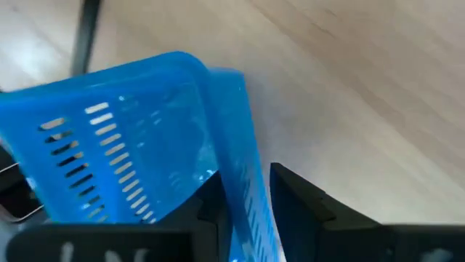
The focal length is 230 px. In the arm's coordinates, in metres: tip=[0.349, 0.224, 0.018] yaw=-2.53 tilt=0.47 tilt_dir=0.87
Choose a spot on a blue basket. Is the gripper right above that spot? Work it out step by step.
Blue basket: pixel (124, 138)
Going straight down, the gripper lands at: (267, 149)
Offset right in the picture ≈ -0.087 m
Offset up in the picture ≈ -0.005 m (as if seen from straight overhead; perspective puts the point's pixel above the landing spot)
Picture right, in the arm's axes = (cos(yaw), sin(yaw)) = (cos(-2.53), sin(-2.53)) = (-0.819, -0.574)
Picture up, in the arm's axes = (-sin(yaw), cos(yaw)) = (0.574, -0.819)
Move = offset right × picture right + offset up × picture up = -0.087 × (-0.819, -0.574) + (-0.005) × (0.574, -0.819) = (0.068, 0.054) m
Goal = tip + move = (0.349, 0.224) + (0.068, 0.054) = (0.417, 0.278) m
Length of the move = √(0.068² + 0.054²) = 0.087 m
Lined up (within 0.02 m)? 0.087 ≥ 0.02, so no
